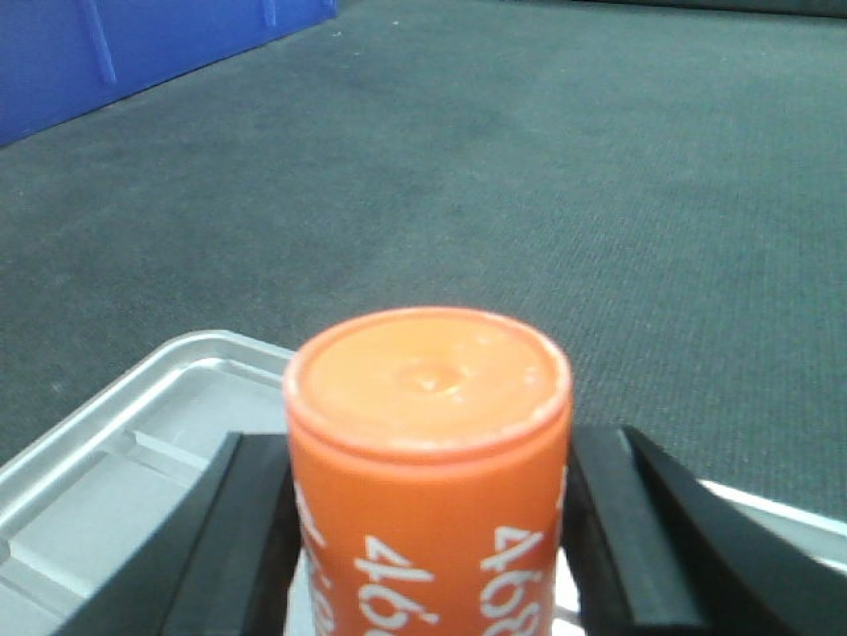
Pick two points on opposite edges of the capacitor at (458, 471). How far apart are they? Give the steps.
Actual size ~ 3.5 cm
Edge pixels: (293, 471), (565, 471)
Size in the image = 565 - 293 = 272 px
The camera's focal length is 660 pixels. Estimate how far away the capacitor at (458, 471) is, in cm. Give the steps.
Distance from the camera = focal length * actual size / size in the image = 660 * 3.5 / 272 = 8.5 cm
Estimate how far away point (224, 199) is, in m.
0.34
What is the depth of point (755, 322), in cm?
24.5
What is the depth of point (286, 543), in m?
0.09
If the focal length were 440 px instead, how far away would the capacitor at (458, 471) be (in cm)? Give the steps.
Distance from the camera = focal length * actual size / size in the image = 440 * 3.5 / 272 = 5.7 cm
